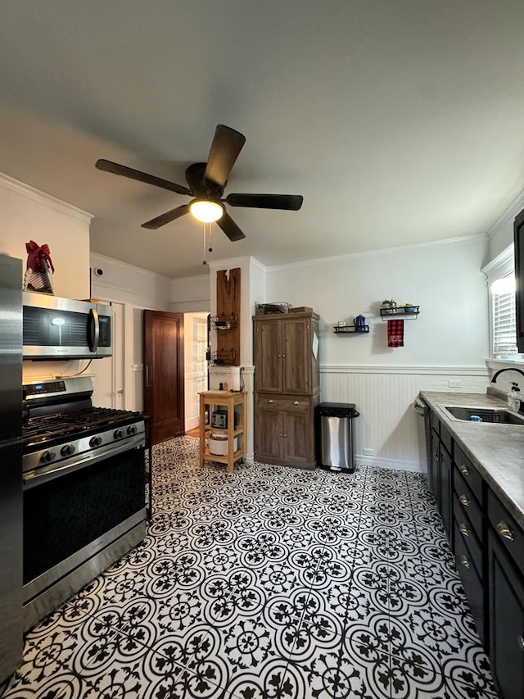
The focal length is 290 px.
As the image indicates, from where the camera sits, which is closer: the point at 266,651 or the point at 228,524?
the point at 266,651

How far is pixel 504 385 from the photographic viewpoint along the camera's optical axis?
2809 mm

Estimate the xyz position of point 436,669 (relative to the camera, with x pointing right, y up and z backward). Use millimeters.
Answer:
(795, -1452, -1315)

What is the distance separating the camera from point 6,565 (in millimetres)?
1273

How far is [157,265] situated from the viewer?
430 cm

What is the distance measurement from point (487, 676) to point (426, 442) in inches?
74.0

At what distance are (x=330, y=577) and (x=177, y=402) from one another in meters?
3.68

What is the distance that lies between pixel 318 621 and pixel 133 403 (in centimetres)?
360

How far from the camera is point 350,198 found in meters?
2.38

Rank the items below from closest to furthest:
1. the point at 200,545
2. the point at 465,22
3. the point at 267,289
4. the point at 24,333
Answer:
the point at 465,22
the point at 24,333
the point at 200,545
the point at 267,289

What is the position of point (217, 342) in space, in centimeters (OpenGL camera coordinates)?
(-62, 10, -405)

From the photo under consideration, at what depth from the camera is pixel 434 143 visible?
1762mm

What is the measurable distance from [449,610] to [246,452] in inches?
99.8

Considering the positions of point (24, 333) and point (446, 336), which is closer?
point (24, 333)

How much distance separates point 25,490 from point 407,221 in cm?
355

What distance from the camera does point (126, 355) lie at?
419 cm

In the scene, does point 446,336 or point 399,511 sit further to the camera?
point 446,336

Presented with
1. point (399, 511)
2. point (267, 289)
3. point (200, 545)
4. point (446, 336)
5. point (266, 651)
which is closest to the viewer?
point (266, 651)

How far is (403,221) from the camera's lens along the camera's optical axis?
112 inches

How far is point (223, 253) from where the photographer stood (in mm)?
3732

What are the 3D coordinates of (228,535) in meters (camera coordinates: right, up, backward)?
(-0.27, -1.46, -2.27)

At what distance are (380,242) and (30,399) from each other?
3646 millimetres

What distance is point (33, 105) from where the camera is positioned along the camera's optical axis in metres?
1.46
